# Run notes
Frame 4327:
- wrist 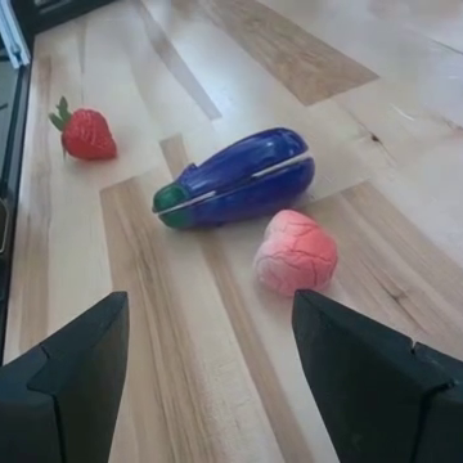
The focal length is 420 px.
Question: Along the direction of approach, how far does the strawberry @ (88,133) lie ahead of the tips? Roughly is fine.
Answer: 168 millimetres

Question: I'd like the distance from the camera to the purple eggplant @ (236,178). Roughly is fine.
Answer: 178 millimetres

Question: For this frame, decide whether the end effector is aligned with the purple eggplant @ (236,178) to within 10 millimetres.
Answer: no

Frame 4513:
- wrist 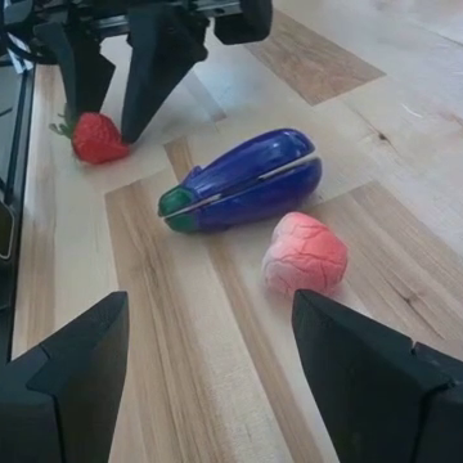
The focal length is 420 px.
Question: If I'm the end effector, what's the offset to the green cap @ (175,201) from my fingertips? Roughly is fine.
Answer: left 10 millimetres / up 4 millimetres / forward 83 millimetres

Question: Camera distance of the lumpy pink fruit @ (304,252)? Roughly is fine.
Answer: 141 millimetres

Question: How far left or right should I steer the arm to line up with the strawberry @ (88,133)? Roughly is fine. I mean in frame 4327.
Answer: left 63 millimetres

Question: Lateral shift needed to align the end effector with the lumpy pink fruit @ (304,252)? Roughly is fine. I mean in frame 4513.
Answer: right 34 millimetres

